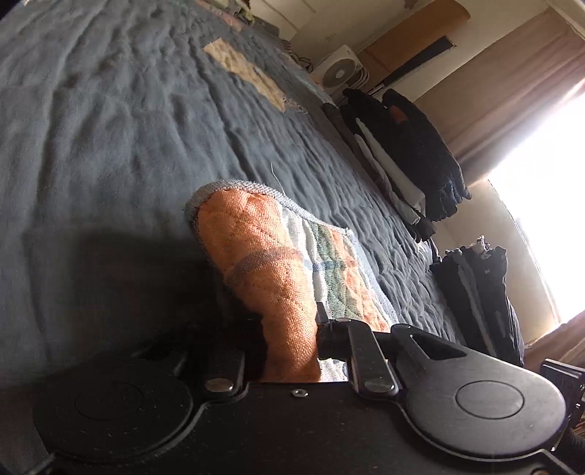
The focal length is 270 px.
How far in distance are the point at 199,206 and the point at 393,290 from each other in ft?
0.969

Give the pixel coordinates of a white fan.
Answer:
[338,69]

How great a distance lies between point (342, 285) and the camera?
0.194 meters

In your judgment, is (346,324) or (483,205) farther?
(483,205)

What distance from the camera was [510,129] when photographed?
1092 millimetres

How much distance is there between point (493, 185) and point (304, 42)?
1432 mm

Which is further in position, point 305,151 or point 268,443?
point 305,151

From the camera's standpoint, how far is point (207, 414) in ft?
0.168

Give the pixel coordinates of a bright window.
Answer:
(548, 201)

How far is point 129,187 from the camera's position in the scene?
11.9cm

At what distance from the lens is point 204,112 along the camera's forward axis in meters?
0.222

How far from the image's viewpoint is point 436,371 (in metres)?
0.062

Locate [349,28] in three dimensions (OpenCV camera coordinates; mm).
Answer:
(334, -1437, 1410)

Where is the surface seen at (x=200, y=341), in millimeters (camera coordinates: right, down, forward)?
(-33, 33, 82)

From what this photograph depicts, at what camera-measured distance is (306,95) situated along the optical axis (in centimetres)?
67.7

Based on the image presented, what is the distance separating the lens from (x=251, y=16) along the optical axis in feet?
2.714

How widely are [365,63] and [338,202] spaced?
5.649ft

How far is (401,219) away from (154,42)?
1.917 feet

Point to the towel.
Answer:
(266, 263)

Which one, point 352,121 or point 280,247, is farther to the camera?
point 352,121
